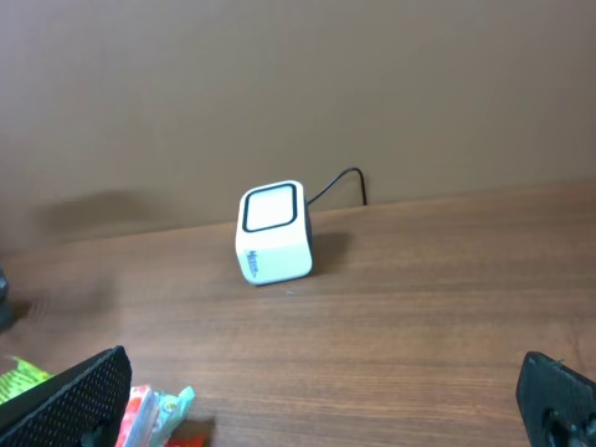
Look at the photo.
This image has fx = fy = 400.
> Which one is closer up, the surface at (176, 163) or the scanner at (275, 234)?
the scanner at (275, 234)
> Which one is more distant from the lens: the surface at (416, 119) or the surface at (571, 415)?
the surface at (416, 119)
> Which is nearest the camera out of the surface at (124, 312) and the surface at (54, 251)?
the surface at (124, 312)
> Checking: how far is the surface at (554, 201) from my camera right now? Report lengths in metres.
0.493 meters
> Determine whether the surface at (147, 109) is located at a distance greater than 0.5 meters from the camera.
yes
